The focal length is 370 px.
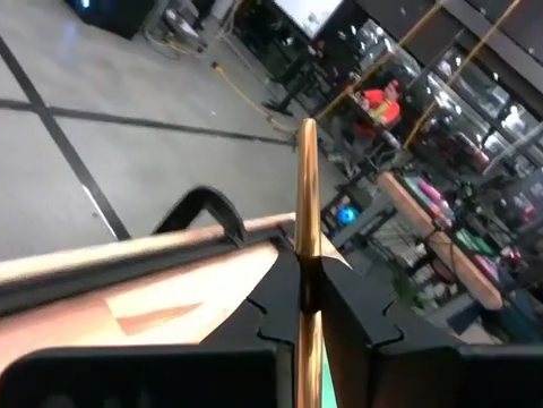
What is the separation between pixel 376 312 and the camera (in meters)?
0.07

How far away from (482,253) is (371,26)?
11.403 ft

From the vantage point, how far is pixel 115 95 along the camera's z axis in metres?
2.31

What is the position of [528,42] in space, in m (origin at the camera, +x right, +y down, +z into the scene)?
(2.740, -1.717, 3.846)

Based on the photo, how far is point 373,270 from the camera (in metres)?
2.64

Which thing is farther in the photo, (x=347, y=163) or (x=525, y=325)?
(x=347, y=163)

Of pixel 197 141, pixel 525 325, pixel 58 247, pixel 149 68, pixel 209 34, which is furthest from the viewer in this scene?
pixel 209 34

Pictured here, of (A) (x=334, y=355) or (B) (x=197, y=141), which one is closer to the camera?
(A) (x=334, y=355)

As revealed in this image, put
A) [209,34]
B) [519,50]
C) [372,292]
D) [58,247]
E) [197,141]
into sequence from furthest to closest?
[209,34], [519,50], [197,141], [58,247], [372,292]

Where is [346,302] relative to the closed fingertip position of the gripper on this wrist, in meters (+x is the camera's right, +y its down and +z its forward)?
(0.004, 0.000, -0.035)

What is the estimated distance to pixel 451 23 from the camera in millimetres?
4126

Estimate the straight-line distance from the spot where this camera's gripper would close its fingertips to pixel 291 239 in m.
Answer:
0.47

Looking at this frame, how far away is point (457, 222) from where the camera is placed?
5.944 feet

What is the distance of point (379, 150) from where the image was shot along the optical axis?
4.17 m

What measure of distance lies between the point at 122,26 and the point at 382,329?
3457 mm

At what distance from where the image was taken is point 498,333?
2.07 metres

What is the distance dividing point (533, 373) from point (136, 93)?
2748 millimetres

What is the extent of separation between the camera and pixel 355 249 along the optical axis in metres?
2.60

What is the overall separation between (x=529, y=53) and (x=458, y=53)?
698 millimetres

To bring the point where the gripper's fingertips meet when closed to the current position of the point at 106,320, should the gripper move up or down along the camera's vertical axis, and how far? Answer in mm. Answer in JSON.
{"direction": "down", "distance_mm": 74}

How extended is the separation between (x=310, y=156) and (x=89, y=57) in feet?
9.12

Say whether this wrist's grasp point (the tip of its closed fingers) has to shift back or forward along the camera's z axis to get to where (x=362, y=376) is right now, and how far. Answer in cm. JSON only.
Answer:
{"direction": "back", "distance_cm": 4.7}

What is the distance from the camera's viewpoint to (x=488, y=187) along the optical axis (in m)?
2.82

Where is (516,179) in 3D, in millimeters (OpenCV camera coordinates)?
(1867, -185, 2752)

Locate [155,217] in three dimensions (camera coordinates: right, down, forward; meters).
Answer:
(-0.552, 0.062, 1.749)

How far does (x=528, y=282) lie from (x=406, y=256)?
1.30m

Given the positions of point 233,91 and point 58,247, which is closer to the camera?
point 58,247
